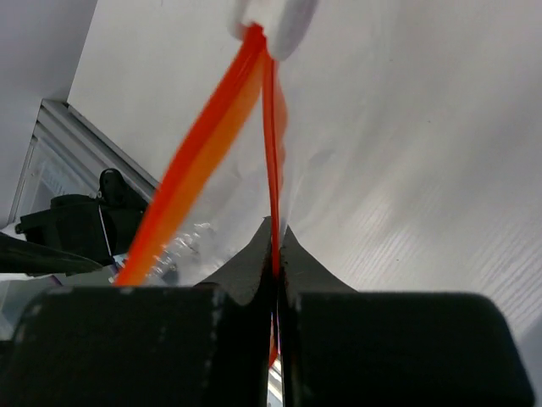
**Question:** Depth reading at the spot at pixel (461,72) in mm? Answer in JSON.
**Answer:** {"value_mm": 305}

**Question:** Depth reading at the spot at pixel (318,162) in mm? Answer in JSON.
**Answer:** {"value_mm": 369}

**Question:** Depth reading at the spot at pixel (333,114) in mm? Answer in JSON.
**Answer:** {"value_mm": 361}

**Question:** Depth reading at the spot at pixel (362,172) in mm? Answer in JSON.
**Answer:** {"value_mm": 347}

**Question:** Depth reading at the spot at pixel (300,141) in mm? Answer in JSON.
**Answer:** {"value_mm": 377}

